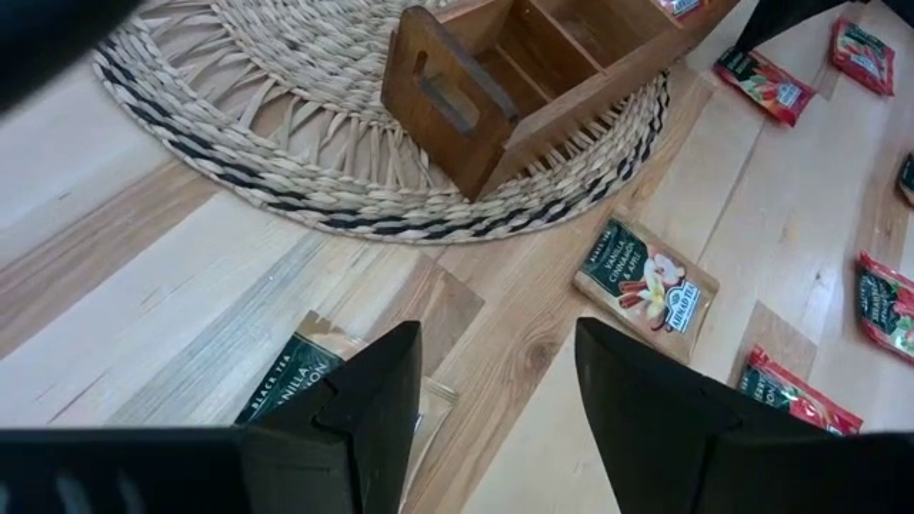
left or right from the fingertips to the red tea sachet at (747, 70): Right
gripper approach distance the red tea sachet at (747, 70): 29.1cm
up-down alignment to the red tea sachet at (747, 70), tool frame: Up: 7.3cm
